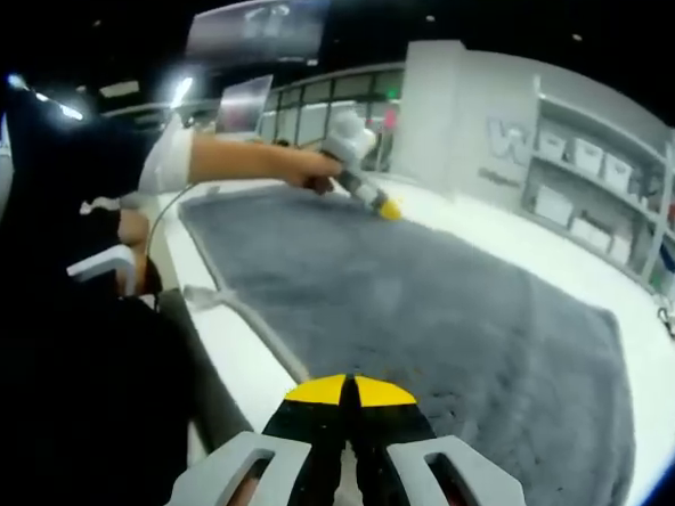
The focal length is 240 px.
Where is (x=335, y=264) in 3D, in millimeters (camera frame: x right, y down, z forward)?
(-2, 11, 229)

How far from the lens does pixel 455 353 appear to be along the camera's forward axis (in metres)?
0.135

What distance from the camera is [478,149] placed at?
7.299 feet

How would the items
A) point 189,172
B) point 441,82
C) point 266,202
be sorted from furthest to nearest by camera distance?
point 441,82, point 266,202, point 189,172

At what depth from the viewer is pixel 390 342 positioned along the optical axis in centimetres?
14.4

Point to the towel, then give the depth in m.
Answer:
(441,313), 0.173 m

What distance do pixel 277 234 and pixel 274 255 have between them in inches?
2.26

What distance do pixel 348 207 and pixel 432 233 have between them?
0.158 meters

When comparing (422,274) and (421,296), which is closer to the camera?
(421,296)

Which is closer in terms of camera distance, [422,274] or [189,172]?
[422,274]

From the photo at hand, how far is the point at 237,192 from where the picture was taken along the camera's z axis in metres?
0.487

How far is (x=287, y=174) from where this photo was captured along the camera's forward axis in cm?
34.2

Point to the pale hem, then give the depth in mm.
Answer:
(255, 321), 148 mm

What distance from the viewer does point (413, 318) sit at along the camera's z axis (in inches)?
6.57

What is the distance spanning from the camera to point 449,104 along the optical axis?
7.010 ft

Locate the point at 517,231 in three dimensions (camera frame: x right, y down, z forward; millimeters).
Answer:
(512, -69, 553)

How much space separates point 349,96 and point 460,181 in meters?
2.597

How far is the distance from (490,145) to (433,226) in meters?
2.540

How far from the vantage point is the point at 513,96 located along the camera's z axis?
1700 mm
